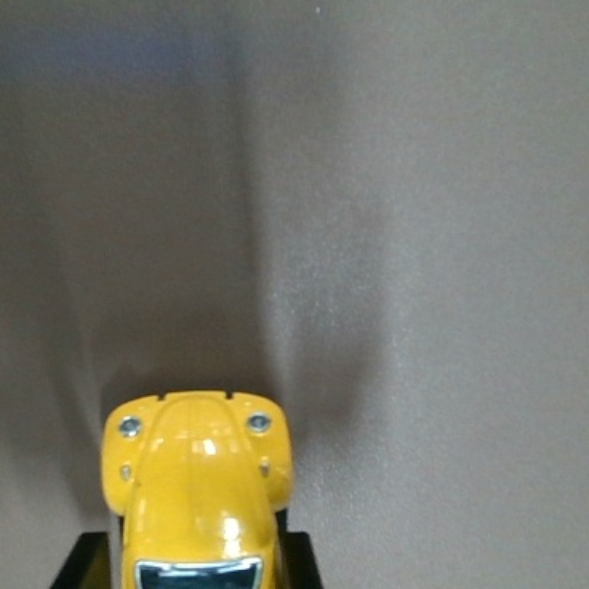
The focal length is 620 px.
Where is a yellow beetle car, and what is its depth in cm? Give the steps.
Pixel: (196, 461)
Edges: (121, 555), (280, 553)
Size in pixels = sqrt((280 - 121)^2 + (555 - 553)^2) = 159 px
Actual size ≈ 3.5 cm
Distance = focal length * actual size / size in pixels = 620 * 3.5 / 159 = 13.6 cm
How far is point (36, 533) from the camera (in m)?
0.172
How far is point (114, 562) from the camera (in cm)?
17.5
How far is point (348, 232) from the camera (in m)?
0.151
